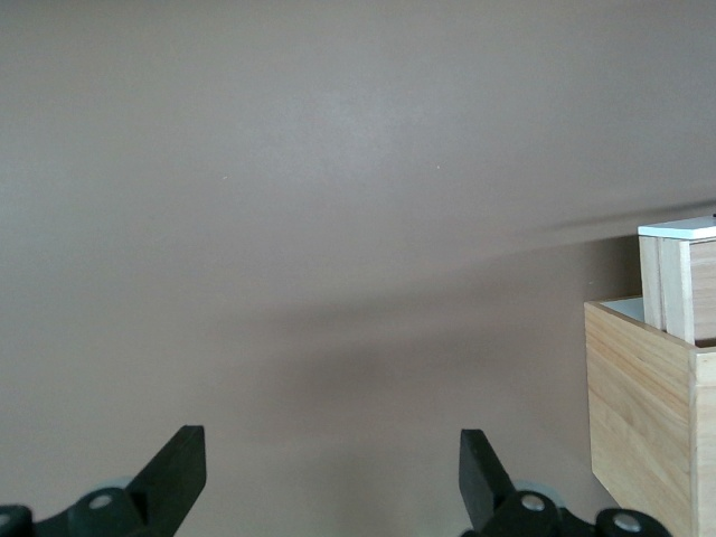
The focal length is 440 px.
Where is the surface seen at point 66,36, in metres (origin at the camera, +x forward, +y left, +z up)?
(0.517, 0.355, 0.285)

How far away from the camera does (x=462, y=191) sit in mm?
549

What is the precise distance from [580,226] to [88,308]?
65.8cm

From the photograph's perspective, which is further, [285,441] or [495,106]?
[285,441]

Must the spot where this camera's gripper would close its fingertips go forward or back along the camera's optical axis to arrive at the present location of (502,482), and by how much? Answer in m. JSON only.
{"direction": "back", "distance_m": 0.049}

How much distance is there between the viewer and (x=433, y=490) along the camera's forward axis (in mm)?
627

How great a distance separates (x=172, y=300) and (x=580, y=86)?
1.918 ft

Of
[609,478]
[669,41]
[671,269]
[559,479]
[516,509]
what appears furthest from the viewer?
[559,479]

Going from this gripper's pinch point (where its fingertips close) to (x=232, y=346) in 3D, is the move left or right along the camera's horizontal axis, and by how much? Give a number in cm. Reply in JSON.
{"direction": "left", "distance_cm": 16.6}

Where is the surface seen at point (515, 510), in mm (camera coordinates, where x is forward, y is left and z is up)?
(101, -36, -56)

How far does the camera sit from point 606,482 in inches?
22.57

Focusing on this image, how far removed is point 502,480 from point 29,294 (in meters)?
0.668

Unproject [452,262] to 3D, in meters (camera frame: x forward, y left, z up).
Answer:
(0.566, -0.119, 0.014)

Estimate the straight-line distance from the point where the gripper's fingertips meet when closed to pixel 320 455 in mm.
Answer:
498

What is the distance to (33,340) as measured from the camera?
23.15 inches

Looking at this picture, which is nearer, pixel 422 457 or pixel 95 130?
pixel 95 130

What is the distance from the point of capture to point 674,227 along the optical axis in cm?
41.4

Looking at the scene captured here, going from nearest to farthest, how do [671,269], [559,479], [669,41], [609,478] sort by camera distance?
[671,269], [669,41], [609,478], [559,479]

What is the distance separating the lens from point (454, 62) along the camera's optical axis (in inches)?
20.50

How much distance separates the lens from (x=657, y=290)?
438mm

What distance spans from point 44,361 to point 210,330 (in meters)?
0.239

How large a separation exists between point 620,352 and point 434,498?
332mm

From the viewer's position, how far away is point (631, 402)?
0.491 m

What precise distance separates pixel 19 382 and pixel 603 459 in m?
0.807

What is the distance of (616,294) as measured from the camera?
0.573 m

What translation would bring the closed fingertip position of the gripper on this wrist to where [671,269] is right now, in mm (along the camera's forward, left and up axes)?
(247, -308, 66)

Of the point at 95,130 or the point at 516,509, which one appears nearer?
the point at 516,509
